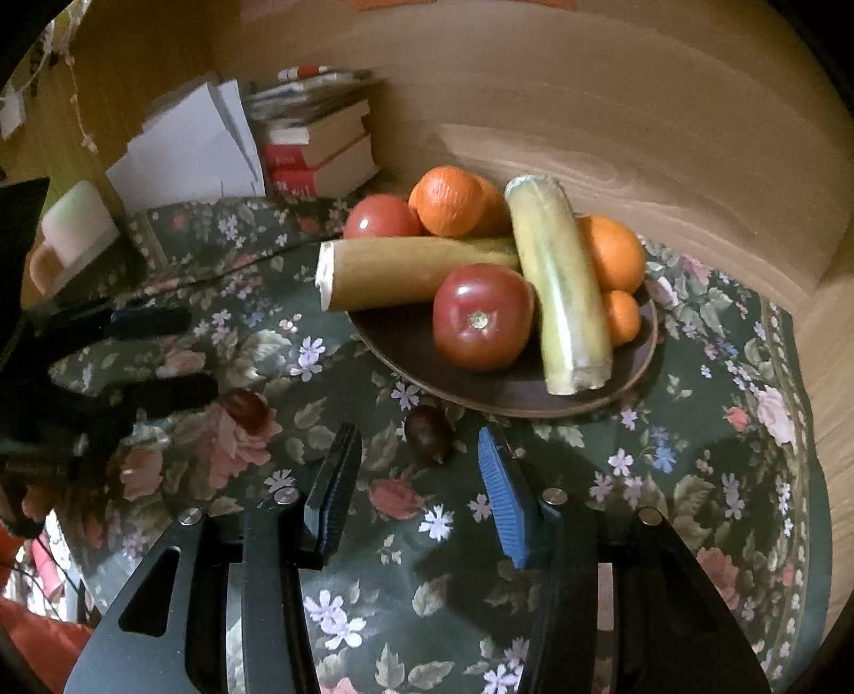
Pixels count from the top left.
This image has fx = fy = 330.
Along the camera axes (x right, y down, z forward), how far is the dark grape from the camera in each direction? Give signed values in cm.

0.4, 3.3, 13.9

